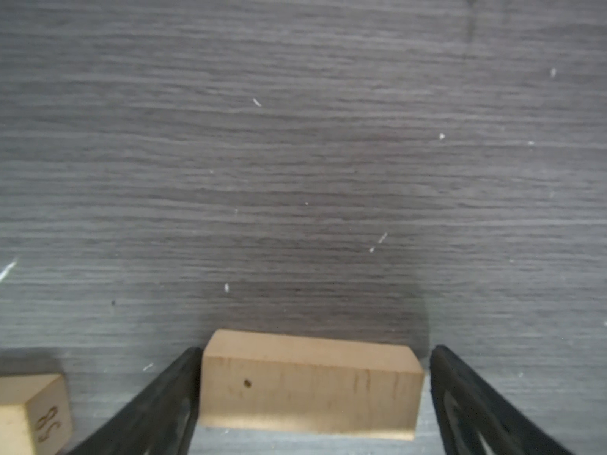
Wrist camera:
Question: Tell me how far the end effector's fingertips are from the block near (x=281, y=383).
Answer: 0.013 meters

